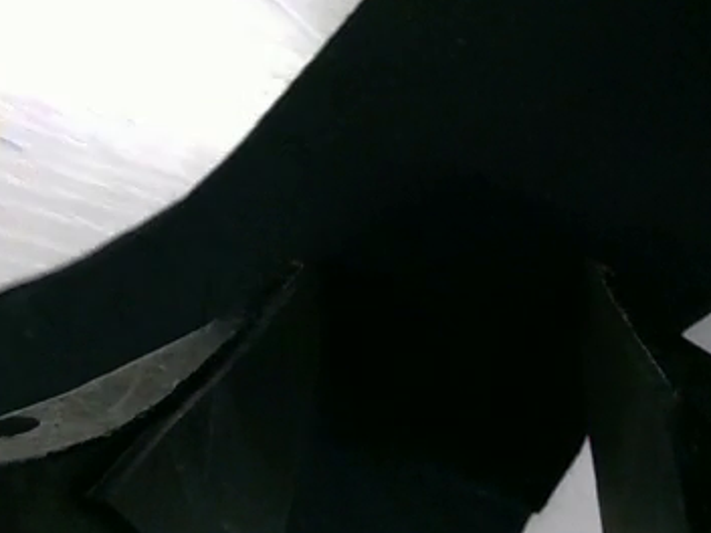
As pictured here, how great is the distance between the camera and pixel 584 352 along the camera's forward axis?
135 millimetres

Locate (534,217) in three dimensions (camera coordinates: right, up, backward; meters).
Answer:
(0.032, 0.009, -0.139)

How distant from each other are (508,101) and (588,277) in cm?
3.3

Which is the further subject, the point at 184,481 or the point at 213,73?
the point at 213,73

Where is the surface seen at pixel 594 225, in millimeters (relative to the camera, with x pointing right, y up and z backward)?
(43, 7, -137)

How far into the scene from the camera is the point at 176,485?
0.09m

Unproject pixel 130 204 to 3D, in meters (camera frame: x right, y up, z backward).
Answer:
(-0.041, 0.012, -0.155)

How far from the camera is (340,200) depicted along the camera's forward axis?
145 millimetres

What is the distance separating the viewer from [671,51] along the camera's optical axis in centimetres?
12.1

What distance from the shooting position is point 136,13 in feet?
0.45

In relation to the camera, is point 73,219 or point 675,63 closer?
point 675,63

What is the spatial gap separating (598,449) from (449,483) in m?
0.05

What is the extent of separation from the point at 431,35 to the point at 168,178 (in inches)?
2.20

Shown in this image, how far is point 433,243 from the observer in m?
0.14

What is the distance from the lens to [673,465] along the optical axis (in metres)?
0.07

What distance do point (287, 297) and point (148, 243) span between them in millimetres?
42

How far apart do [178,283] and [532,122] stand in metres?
0.07

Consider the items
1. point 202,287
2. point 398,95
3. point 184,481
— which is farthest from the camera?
point 202,287

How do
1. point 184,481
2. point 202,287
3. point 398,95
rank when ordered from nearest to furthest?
point 184,481 → point 398,95 → point 202,287

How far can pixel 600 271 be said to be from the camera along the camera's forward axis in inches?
5.19

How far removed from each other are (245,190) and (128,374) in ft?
0.18

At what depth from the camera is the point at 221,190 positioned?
14.9 centimetres

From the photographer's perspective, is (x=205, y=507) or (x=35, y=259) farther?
(x=35, y=259)
